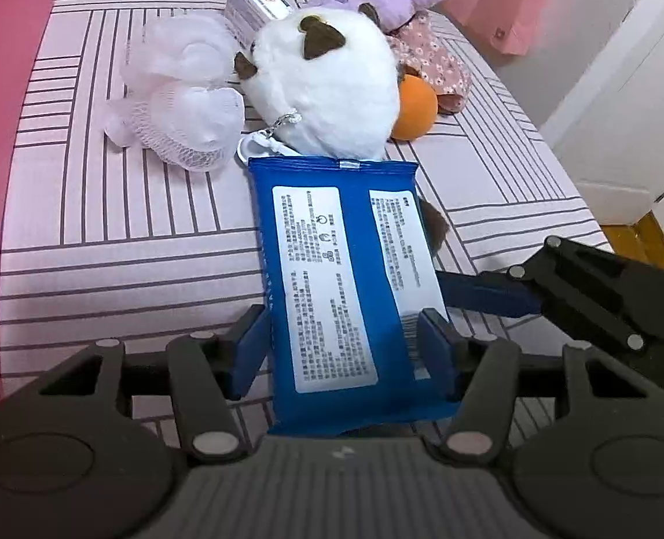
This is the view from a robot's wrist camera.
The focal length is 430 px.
Out of the spot at <547, 220> and the spot at <282, 69>, which is closer in? Answer in a sentence.
When the spot at <547, 220> and the spot at <282, 69> are compared by distance to the camera, the closer is the spot at <282, 69>.
At what distance from the camera does the spot at <506, 235> appear, in centimetres? Answer in a sentence.
Seen from the camera, the spot at <506, 235> lies at a depth of 25 cm.
What's the camera depth reading for the spot at <141, 301>, in centimetres? Answer in a sentence.
Relative to the camera, the spot at <141, 301> sits at a depth of 16 cm.
depth from camera for the spot at <578, 370>
Use centimetres. Answer in a sentence.
The distance between the lens and the spot at <578, 370> is 8 cm.
